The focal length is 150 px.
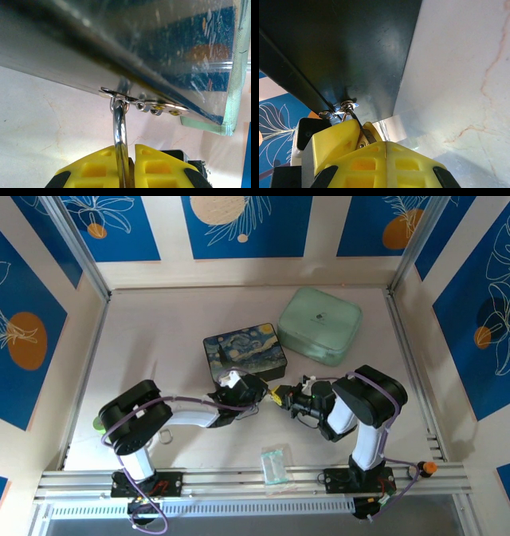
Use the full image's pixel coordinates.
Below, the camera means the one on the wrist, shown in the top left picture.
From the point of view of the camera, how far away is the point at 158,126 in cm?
23.5

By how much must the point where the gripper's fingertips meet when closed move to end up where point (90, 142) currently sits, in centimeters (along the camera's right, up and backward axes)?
(-3.2, -0.7, -3.7)

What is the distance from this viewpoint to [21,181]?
9.1 centimetres

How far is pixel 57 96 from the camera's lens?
4.03 inches

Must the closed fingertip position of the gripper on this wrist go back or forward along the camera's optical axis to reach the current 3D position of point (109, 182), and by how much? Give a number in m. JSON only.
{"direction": "back", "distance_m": 0.038}

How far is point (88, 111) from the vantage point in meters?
0.125

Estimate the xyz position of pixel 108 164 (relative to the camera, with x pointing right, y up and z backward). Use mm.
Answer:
(-8, -32, -68)

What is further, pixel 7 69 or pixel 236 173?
pixel 236 173

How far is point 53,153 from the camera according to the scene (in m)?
0.105

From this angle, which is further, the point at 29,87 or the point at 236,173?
the point at 236,173

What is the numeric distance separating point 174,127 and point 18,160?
25.9 cm

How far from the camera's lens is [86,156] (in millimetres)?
74

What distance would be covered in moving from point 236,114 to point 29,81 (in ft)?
1.088

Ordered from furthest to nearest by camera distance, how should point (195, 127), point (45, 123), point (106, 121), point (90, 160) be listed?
point (195, 127), point (106, 121), point (45, 123), point (90, 160)

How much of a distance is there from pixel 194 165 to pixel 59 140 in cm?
15.4

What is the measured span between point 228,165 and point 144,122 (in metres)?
0.501

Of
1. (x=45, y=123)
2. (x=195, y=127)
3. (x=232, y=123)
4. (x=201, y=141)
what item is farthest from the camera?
(x=201, y=141)

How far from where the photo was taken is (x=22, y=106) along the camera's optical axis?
3.41 inches

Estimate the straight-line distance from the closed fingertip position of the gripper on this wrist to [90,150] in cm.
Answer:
5.2

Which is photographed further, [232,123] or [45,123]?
[232,123]

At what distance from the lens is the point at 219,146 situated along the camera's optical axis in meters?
0.556

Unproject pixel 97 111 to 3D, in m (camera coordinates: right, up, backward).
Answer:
(-0.024, -0.015, -0.133)

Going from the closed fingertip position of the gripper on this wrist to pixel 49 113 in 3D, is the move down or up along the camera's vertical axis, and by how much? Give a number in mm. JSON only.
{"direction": "up", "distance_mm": 22}

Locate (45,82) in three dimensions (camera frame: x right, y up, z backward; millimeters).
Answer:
(-50, 7, -95)

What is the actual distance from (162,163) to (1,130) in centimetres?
8.4

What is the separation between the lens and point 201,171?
0.170 meters
